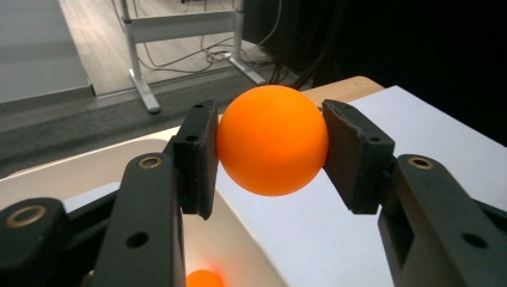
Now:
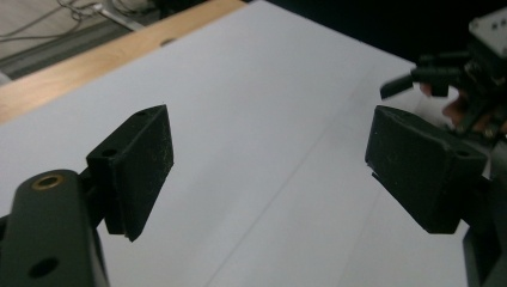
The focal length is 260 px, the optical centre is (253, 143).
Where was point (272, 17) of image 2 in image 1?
[408, 104]
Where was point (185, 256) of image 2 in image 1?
out of view
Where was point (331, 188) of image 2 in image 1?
out of view
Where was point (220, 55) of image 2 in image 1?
hidden
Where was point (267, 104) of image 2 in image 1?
hidden
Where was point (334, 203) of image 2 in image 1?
out of view
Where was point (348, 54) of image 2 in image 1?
[489, 156]
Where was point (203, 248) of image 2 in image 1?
out of view
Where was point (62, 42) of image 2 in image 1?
[195, 77]
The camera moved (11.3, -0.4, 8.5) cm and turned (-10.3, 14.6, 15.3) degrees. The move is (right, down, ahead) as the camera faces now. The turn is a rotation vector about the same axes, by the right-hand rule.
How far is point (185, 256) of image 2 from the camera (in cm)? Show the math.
Match in image 1: out of view, so can't triangulate
Depth ≈ 23.0 cm
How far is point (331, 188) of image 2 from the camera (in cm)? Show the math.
Match in image 1: out of view, so can't triangulate
Depth ≈ 29.3 cm
